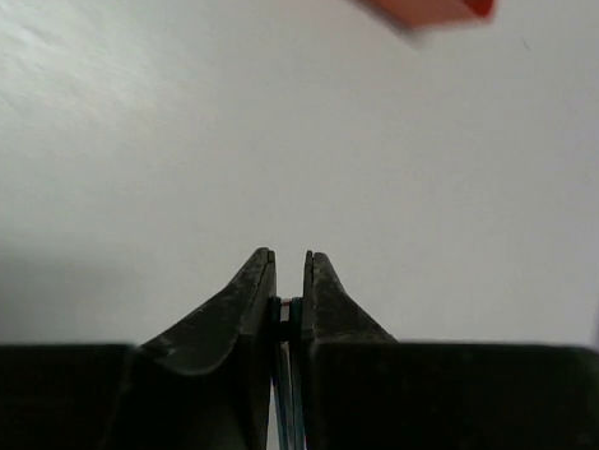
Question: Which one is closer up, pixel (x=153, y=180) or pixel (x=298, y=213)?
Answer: pixel (x=153, y=180)

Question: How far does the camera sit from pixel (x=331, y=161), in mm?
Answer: ~350 millimetres

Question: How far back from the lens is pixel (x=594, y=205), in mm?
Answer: ~655 millimetres

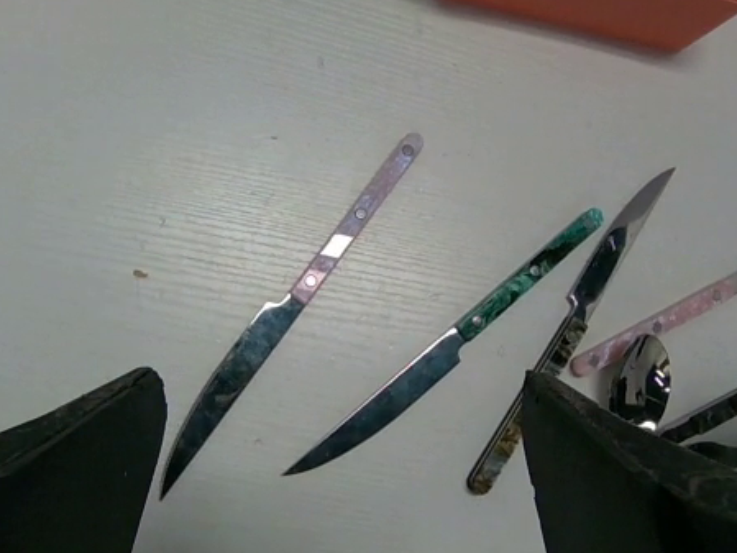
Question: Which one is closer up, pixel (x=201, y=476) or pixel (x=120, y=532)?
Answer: pixel (x=120, y=532)

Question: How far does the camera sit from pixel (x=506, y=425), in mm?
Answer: ~352 millimetres

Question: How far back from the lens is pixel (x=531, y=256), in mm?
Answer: ~377 millimetres

